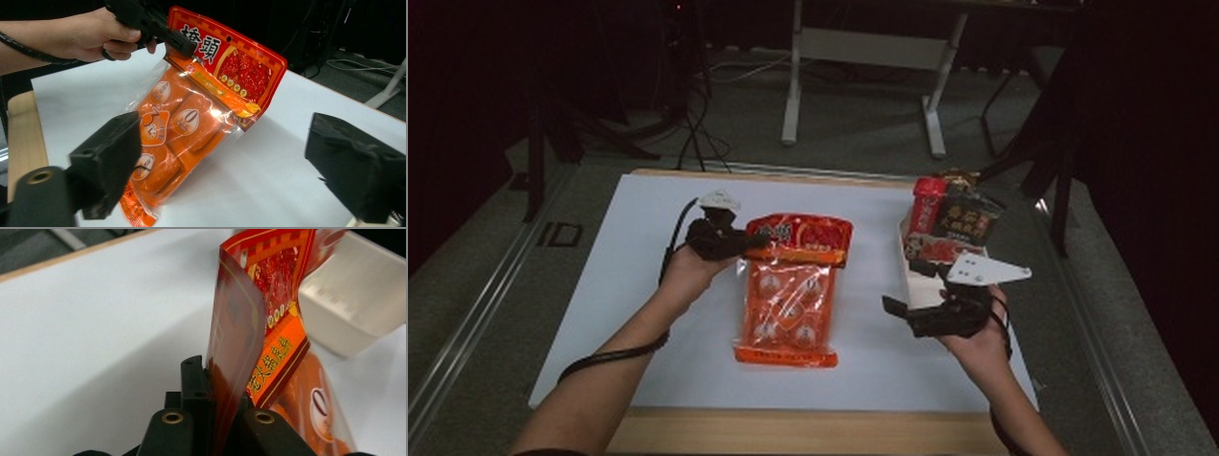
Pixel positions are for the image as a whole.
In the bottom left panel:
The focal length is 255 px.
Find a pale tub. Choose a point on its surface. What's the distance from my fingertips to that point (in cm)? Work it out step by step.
Where the fingertips would meet: at (203, 383), depth ~ 11.2 cm
Pale tub: at (365, 293), depth ~ 37.1 cm
Ahead = object depth - fingertip depth = 37.1 - 11.2 = 25.9 cm
Right of the fingertips ~ 26.5 cm
Down from the fingertips ~ -11.8 cm
Total distance = sqrt(ahead**2 + right**2 + down**2) = sqrt(25.9**2 + 26.5**2 + (-11.8)**2) = 38.9 cm
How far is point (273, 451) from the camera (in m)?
0.06
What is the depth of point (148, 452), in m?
0.06
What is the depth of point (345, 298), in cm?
39.1
